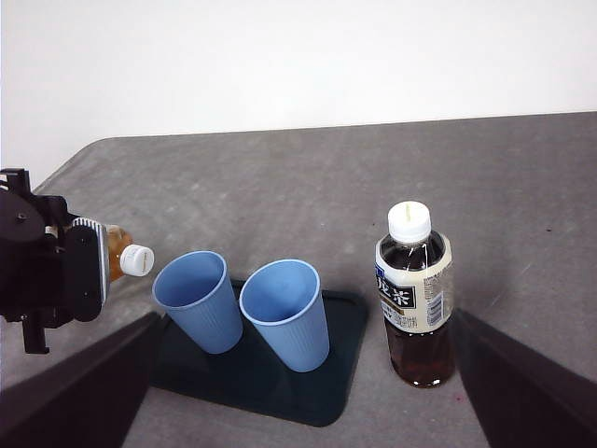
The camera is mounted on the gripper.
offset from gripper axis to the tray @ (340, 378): 1 in to the right and 10 in down
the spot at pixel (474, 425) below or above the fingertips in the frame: below
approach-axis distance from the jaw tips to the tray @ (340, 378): 10 in
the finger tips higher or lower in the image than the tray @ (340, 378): higher
